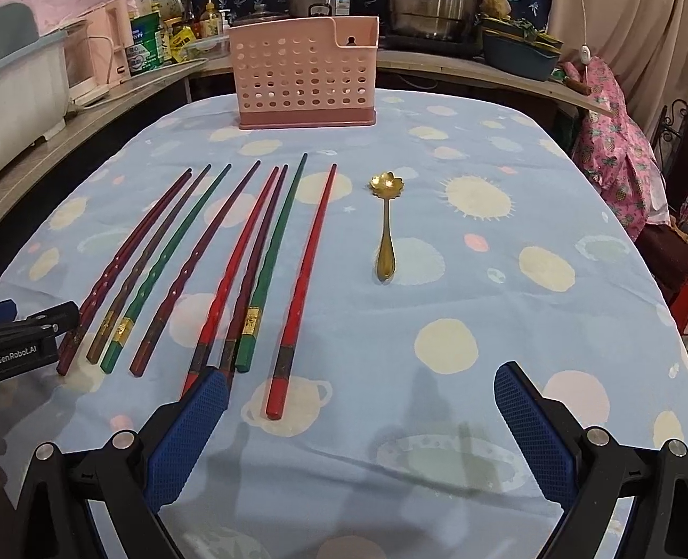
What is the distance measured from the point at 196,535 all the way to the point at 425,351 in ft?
0.496

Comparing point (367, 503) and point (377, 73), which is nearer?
point (367, 503)

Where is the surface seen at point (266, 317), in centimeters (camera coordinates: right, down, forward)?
(-4.6, 2.2, 19.2)

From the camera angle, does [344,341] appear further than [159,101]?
No

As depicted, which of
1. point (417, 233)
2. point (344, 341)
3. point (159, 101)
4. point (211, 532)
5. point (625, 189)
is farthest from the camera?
point (625, 189)

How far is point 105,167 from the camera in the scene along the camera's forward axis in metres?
0.368

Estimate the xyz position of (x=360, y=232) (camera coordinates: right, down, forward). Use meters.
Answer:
(0.012, -0.035, 0.242)

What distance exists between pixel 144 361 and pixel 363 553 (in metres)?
0.156

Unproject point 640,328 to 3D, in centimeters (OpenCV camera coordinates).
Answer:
(21.3, 3.6, 16.5)

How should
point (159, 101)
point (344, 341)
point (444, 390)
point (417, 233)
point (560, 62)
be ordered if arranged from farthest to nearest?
point (560, 62) > point (159, 101) > point (417, 233) > point (344, 341) > point (444, 390)

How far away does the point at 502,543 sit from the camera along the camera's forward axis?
9.7 cm

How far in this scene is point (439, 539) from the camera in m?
0.104

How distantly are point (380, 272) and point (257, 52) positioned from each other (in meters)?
0.326

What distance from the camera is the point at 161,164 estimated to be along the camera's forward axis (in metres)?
0.345

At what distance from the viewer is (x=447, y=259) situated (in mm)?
218

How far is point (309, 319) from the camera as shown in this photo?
18.9cm

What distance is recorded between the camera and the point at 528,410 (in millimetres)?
81

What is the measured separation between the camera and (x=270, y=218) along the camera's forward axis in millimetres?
255

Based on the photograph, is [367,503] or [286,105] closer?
[367,503]

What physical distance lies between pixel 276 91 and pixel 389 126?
0.153 metres

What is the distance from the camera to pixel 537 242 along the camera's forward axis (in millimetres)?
229

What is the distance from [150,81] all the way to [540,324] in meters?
0.776

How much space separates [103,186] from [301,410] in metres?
0.381
